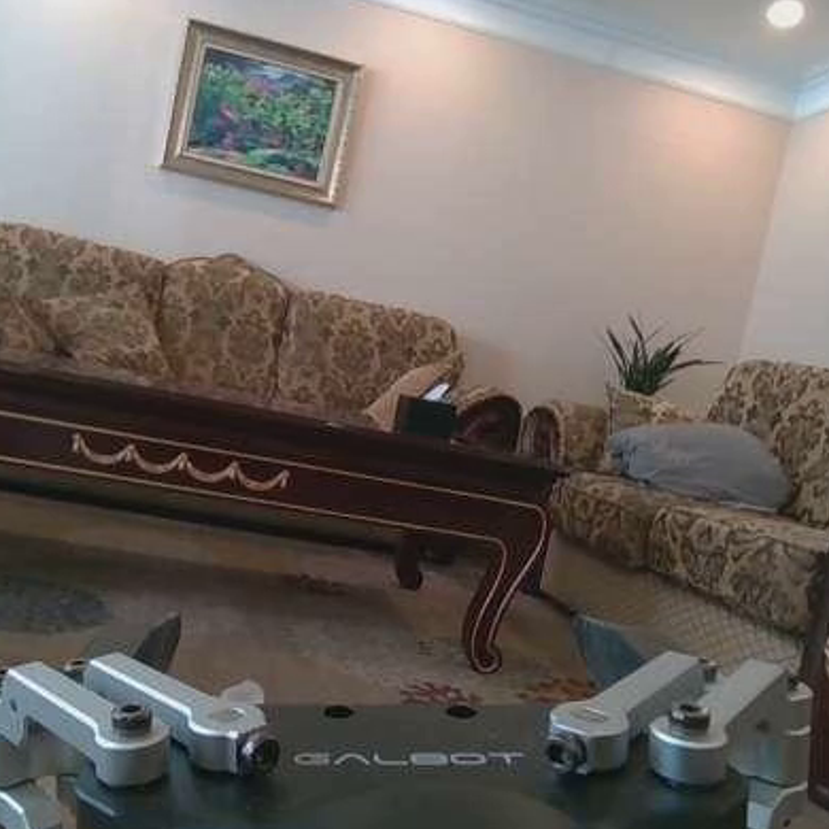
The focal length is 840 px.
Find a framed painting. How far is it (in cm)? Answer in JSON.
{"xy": [260, 117], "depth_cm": 371.3}
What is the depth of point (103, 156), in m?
3.632
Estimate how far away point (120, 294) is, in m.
3.337
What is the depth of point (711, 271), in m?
4.161
